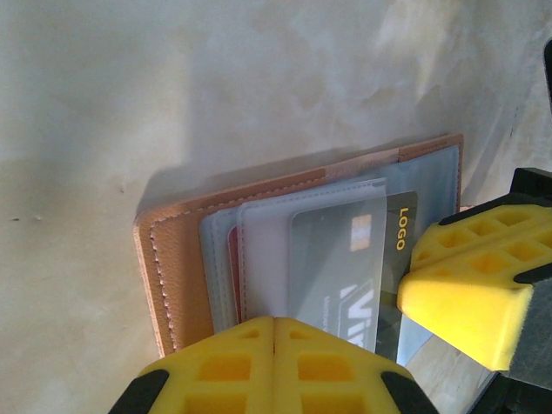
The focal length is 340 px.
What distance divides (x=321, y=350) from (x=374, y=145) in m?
0.08

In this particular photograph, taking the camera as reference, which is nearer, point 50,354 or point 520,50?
point 50,354

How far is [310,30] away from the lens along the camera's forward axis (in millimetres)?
99

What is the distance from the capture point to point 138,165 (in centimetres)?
7.4

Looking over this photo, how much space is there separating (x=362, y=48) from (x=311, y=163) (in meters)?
0.04

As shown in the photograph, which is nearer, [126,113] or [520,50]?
[126,113]

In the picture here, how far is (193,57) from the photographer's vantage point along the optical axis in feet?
0.26

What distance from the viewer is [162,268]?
78 mm

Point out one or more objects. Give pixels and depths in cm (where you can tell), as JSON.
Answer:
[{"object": "clear pocket", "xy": [259, 250]}, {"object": "tabletop", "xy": [172, 103], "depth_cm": 7.6}]

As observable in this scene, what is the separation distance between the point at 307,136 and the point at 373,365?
66mm

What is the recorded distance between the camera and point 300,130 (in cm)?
10.3

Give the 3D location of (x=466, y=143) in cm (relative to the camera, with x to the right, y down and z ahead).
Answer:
(10.1, -3.4, 18.3)

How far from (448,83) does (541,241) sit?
81 mm

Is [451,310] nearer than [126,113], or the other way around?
[126,113]

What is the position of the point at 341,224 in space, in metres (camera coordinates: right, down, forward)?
(0.020, 0.005, 0.103)

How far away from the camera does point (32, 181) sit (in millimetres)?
62

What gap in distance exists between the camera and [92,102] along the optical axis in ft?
0.22

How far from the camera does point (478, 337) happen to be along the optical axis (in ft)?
0.36
